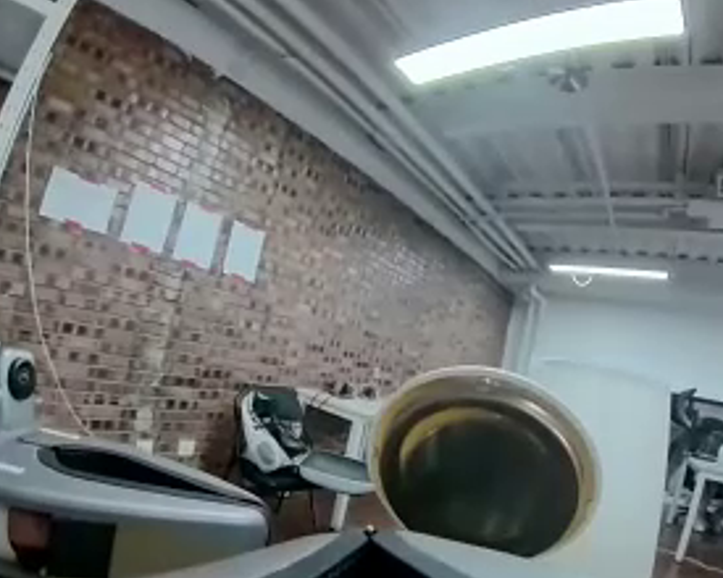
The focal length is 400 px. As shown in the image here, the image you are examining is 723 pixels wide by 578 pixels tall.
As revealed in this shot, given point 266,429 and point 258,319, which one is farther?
point 258,319

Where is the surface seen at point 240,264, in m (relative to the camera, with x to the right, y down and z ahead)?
(-0.693, -0.150, 2.252)

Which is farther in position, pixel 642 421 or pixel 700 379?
pixel 700 379

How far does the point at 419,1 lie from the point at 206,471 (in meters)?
2.94

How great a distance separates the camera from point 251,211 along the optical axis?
7.471ft

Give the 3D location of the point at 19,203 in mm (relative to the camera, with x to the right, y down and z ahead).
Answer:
(-1425, -395, 1385)

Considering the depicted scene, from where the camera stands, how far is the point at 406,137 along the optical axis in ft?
8.95

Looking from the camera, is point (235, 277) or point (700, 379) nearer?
point (235, 277)

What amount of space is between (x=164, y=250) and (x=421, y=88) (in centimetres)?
206.6

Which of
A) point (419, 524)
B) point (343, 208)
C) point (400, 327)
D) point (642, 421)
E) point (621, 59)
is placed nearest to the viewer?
point (419, 524)

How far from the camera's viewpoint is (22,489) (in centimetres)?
9.1

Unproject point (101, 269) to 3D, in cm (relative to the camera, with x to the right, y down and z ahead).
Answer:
(-119.5, -11.4, 166.7)

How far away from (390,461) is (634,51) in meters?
2.66

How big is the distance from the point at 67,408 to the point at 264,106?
1.94 m

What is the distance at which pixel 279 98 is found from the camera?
236.4 cm

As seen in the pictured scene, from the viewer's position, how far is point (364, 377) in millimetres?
3090

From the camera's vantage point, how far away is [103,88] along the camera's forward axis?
5.234 feet

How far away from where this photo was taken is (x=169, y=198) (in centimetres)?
190.1

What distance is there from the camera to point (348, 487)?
1.73 meters

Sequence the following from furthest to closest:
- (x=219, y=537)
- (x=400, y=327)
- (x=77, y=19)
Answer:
(x=400, y=327)
(x=77, y=19)
(x=219, y=537)

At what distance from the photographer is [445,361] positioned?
407.6cm

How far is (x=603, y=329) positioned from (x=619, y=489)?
16.614ft

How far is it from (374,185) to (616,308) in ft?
11.29
